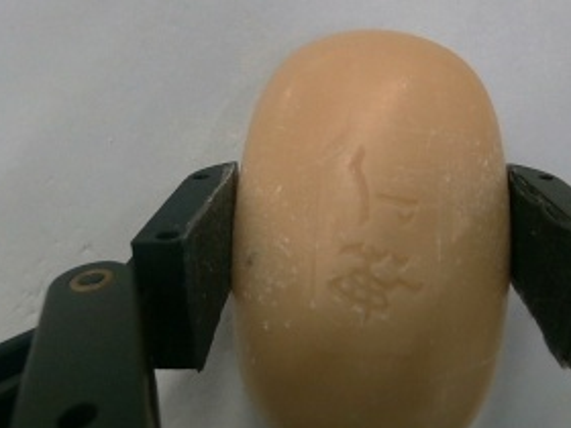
Which has the larger depth value, point column 94, row 298 or point column 527, row 365? Reply in plain English.

Between point column 94, row 298 and point column 527, row 365, the one lying at greater depth is point column 527, row 365.

Which has the larger depth value, point column 188, row 121 or point column 490, row 247? Reply in plain English.

Between point column 188, row 121 and point column 490, row 247, the one lying at greater depth is point column 188, row 121.

Which has the larger depth value, point column 143, row 121 or point column 384, row 294? Reply in plain English.

Between point column 143, row 121 and point column 384, row 294, the one lying at greater depth is point column 143, row 121.

Report the depth value at point column 443, row 426. Answer in cm. Round it. Reply in plain English.

The depth of point column 443, row 426 is 8 cm.

How far is point column 143, row 121 to point column 443, row 426, in cm? Round it. Reply in plain English.

Point column 143, row 121 and point column 443, row 426 sit about 10 cm from each other.

How far would I have to move to get from point column 527, row 365 to point column 188, row 121 in a straight line, in cm? Round it. Reply in plain English.

The 3D distance between point column 527, row 365 and point column 188, row 121 comes to 11 cm.

